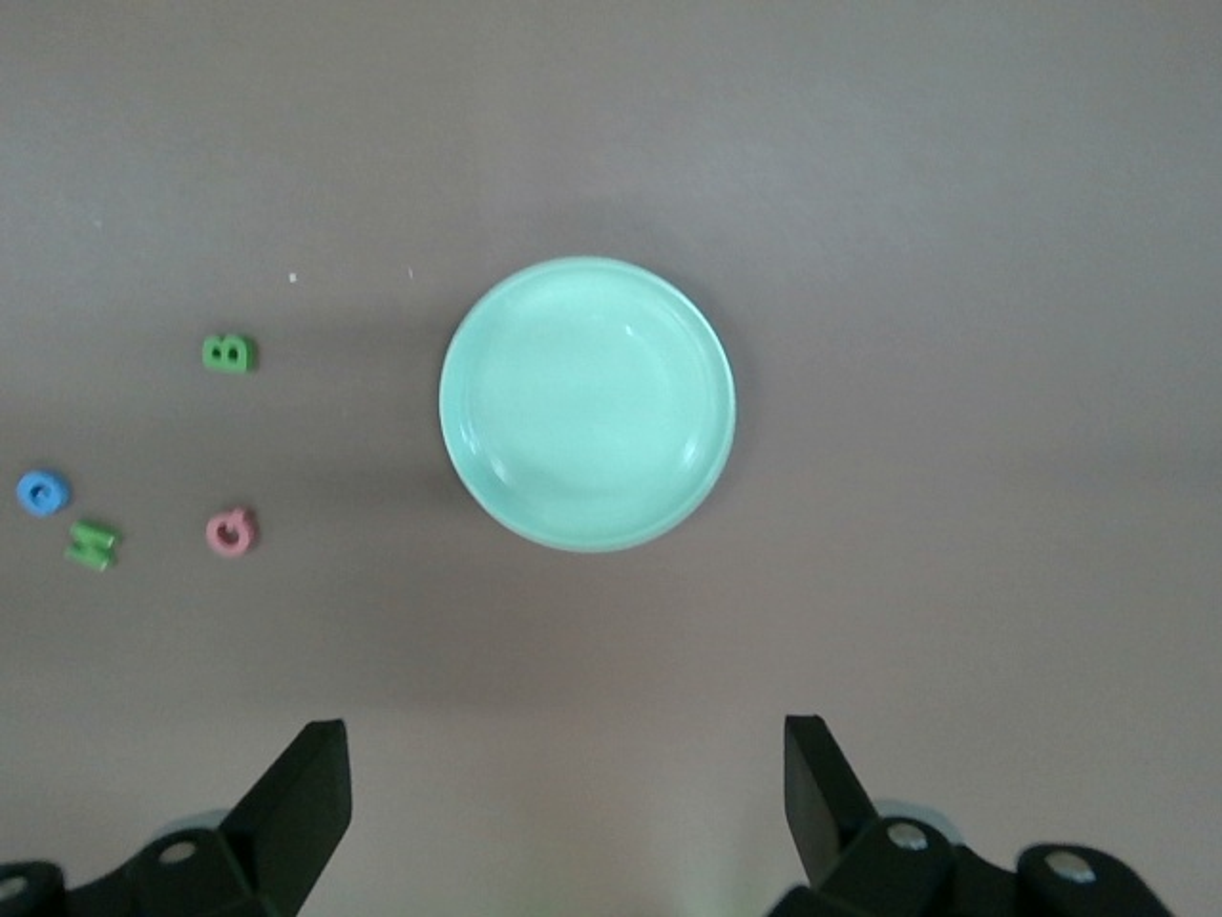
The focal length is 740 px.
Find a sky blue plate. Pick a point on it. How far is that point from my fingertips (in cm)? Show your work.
Where the fingertips would meet: pixel (566, 730), depth ≈ 16.4 cm
Sky blue plate: pixel (587, 383), depth ≈ 51.2 cm
Ahead = object depth − fingertip depth = 51.2 − 16.4 = 34.8 cm
Right of the fingertips ≈ -0.9 cm
Down from the fingertips ≈ -11.4 cm
Total distance = √(ahead² + right² + down²) = √(34.8² + (-0.9)² + (-11.4)²) = 36.6 cm
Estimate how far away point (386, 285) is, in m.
0.502
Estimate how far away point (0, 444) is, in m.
0.540
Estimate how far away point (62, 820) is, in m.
0.632
